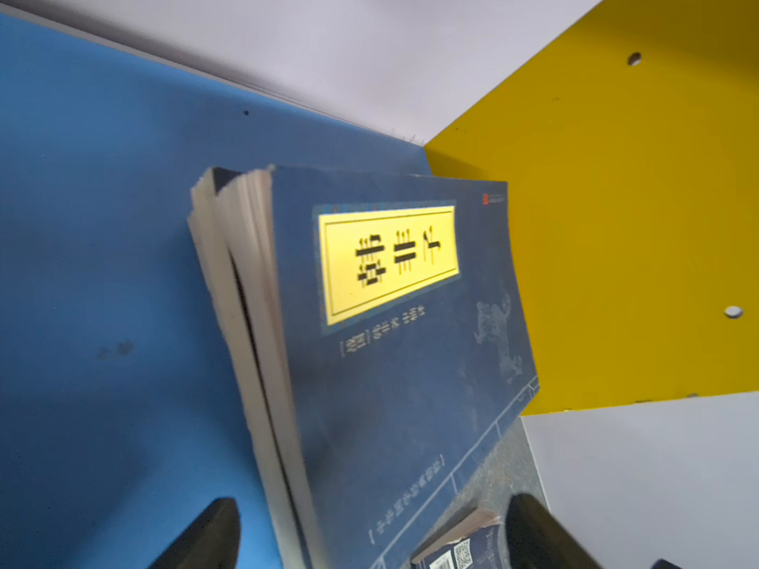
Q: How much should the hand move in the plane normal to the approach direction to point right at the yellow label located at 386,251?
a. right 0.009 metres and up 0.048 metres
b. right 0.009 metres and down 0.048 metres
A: a. right 0.009 metres and up 0.048 metres
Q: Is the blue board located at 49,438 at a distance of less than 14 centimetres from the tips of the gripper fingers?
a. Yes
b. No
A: a. Yes
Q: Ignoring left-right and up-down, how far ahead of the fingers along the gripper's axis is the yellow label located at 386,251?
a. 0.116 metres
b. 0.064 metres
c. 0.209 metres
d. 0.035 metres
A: b. 0.064 metres
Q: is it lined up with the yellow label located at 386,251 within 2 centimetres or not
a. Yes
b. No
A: b. No
